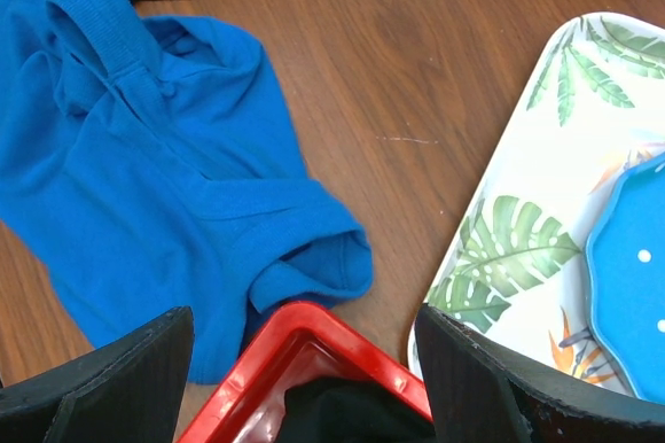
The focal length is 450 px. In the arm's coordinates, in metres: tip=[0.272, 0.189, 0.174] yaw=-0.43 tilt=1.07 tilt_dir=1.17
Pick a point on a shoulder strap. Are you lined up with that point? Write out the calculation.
Shoulder strap: at (103, 31)
Where the gripper would land, going straight down: (313, 327)
Offset right in the picture ~ -0.131 m
Offset up in the picture ~ 0.183 m
Picture right, in the arm's axes = (cos(yaw), sin(yaw)) = (cos(-0.43), sin(-0.43)) = (0.909, -0.417)
Picture up, in the arm's axes = (-sin(yaw), cos(yaw)) = (0.417, 0.909)
Move = offset right * picture right + offset up * picture up = -0.131 * (0.909, -0.417) + 0.183 * (0.417, 0.909) = (-0.043, 0.221) m
Goal = tip + move = (0.272, 0.189) + (-0.043, 0.221) = (0.229, 0.410) m
Distance to move = sqrt((-0.043)**2 + 0.221**2) = 0.225 m
Lined up (within 0.02 m)? 0.225 >= 0.02, so no
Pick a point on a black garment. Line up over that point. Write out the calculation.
Black garment: at (333, 438)
Where the gripper would land, going straight down: (313, 327)
Offset right in the picture ~ 0.010 m
Offset up in the picture ~ -0.059 m
Picture right, in the arm's axes = (cos(yaw), sin(yaw)) = (cos(-0.43), sin(-0.43)) = (0.909, -0.417)
Picture up, in the arm's axes = (-sin(yaw), cos(yaw)) = (0.417, 0.909)
Move = offset right * picture right + offset up * picture up = 0.010 * (0.909, -0.417) + (-0.059) * (0.417, 0.909) = (-0.016, -0.058) m
Goal = tip + move = (0.272, 0.189) + (-0.016, -0.058) = (0.256, 0.131) m
Distance to move = sqrt((-0.016)**2 + (-0.058)**2) = 0.060 m
Lined up before the move (within 0.02 m)? 0.060 >= 0.02, so no
